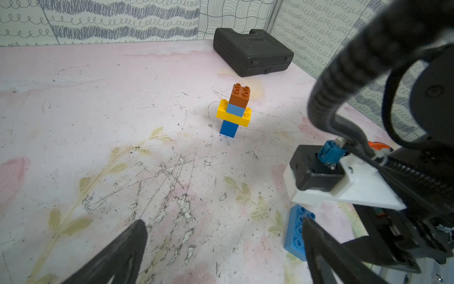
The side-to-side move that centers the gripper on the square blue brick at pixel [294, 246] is 3.8 in right.
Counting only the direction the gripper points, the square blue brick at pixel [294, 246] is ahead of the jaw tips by 2.8 in.
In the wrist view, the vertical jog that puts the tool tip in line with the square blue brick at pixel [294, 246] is 5.3 in down.
